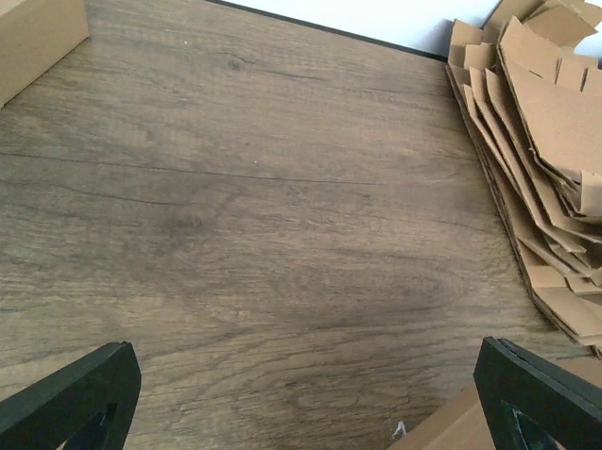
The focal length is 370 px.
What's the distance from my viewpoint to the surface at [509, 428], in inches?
3.1 in
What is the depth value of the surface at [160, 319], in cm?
25.5 cm
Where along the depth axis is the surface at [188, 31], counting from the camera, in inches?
15.2 in
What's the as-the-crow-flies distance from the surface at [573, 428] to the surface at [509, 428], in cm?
2.1 cm
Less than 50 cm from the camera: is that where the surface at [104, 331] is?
yes
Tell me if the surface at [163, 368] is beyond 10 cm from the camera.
yes
